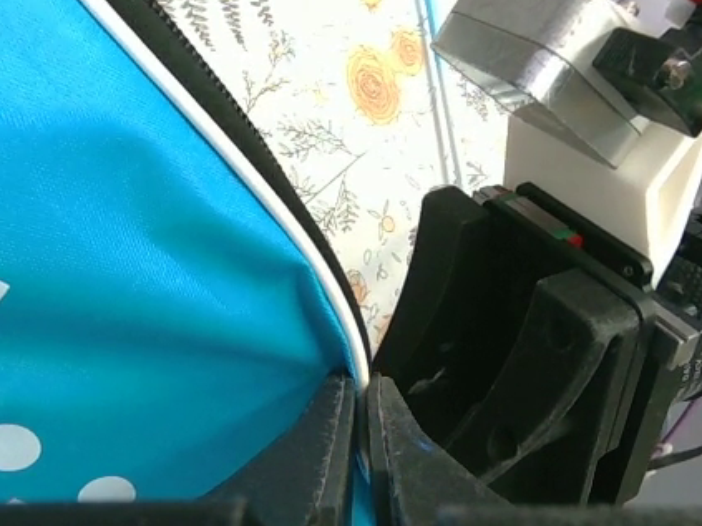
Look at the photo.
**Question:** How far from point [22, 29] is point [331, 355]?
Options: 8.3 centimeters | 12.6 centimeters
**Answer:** 8.3 centimeters

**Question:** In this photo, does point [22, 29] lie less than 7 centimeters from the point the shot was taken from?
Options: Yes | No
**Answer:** No

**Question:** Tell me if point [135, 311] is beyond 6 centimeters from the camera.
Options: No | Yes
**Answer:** Yes

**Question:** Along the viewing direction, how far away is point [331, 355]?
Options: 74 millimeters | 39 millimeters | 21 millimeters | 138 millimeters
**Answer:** 138 millimeters

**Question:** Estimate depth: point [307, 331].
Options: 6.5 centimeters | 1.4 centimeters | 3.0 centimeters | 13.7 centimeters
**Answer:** 13.7 centimeters

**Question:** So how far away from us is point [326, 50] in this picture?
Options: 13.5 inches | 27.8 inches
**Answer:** 13.5 inches

